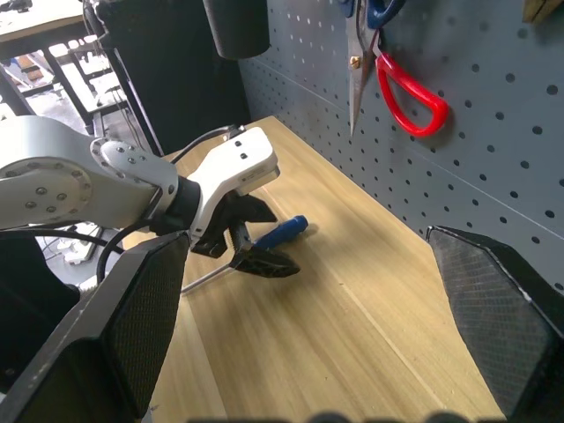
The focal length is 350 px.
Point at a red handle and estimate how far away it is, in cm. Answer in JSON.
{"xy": [386, 66], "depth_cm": 27.9}
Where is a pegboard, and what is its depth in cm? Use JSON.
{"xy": [486, 176], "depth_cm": 25.8}
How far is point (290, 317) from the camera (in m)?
0.330
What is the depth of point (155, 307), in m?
0.078
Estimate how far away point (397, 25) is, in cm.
26.7
